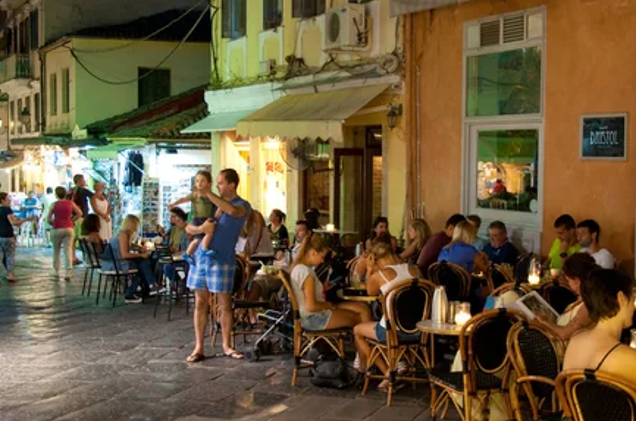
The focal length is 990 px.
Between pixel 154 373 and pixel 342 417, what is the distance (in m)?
2.40

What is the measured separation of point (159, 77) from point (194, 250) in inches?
765

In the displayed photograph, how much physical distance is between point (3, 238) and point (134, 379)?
8534mm

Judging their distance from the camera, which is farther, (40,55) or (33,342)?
(40,55)

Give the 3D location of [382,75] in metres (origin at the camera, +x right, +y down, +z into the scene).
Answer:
(0.94, -1.96, 14.27)

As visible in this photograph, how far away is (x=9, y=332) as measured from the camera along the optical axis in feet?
38.5

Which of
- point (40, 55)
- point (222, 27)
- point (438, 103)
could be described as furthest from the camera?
point (40, 55)

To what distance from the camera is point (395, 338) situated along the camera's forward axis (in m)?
7.96

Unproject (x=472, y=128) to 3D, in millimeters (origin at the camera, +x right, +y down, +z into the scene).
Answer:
(1990, -1061, 12688)

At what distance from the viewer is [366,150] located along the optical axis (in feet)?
52.8

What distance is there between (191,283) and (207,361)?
78 centimetres

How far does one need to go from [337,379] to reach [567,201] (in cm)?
378

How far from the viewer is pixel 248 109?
18.8 metres

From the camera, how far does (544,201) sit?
11.1 meters

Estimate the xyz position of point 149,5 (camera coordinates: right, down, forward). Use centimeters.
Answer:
(-529, -645, 3107)

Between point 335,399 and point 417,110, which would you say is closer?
point 335,399

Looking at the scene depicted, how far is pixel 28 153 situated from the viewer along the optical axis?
36085mm

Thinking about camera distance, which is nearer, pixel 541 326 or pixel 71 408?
pixel 541 326

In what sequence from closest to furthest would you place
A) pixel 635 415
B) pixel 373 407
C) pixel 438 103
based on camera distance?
pixel 635 415, pixel 373 407, pixel 438 103

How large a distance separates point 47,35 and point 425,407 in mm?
26140

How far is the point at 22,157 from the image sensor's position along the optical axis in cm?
3524

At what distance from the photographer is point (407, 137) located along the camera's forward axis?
13.7 metres

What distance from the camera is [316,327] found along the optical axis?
8792 mm
